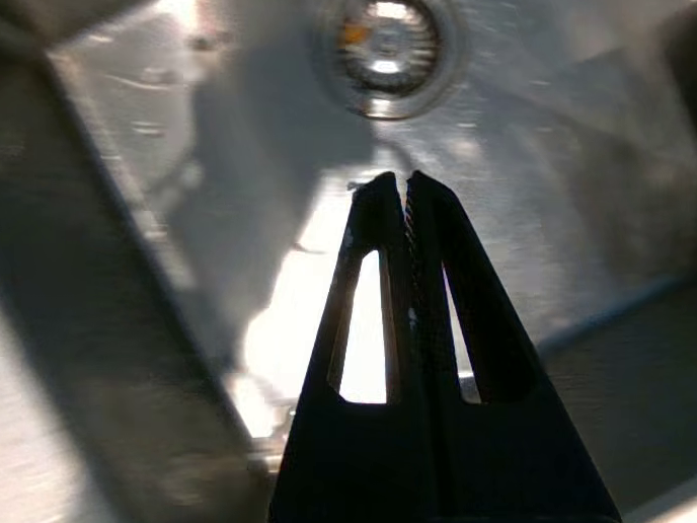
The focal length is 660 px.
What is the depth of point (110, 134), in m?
0.476
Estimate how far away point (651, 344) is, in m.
0.432
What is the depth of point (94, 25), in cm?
47.0
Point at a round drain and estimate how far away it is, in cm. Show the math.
Pixel: (388, 17)
Endpoints: (319, 44), (462, 38)
Size in the image = √((462 - 319)² + (44 - 38)²) = 143 px
Real size ≈ 10.8 cm
Depth = focal length × real size / size in the image = 660 × 10.8 / 143 = 49.8 cm
